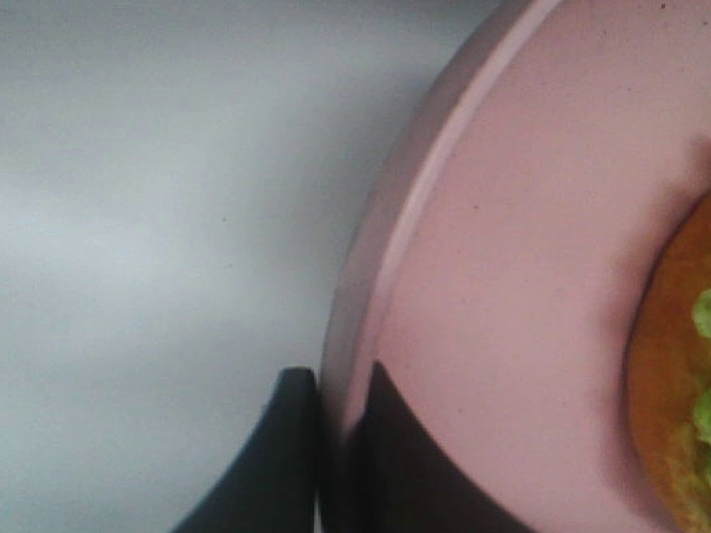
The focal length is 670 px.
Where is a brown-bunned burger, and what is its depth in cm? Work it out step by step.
Location: (687, 341)
Opposite edges: (686, 219), (686, 532)
Apparent size = 532 − 219 = 313 px
Physical size ≈ 6.7 cm
Distance from the camera = focal length × physical size ÷ apparent size = 670 × 6.7 ÷ 313 = 14.3 cm
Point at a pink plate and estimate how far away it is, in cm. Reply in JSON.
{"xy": [575, 130], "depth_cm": 13.3}
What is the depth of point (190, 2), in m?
0.21
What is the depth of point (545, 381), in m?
0.14
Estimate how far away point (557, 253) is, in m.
0.14
